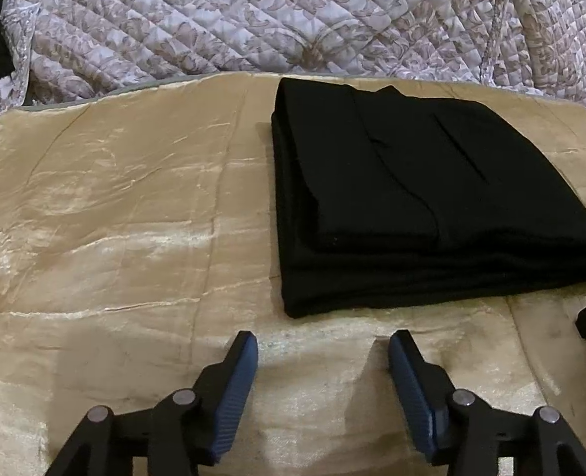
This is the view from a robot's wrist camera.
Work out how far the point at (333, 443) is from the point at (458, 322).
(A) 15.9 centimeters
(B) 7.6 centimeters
B
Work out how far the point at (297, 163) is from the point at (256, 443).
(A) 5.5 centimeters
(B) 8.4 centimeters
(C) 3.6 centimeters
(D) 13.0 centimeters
D
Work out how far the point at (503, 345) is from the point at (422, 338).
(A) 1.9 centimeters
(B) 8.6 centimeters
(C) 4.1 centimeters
C
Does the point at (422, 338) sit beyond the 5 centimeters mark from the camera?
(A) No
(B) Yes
B
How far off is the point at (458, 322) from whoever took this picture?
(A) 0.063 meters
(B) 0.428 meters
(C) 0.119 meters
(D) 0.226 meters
C
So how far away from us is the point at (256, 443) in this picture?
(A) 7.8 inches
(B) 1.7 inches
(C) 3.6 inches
C
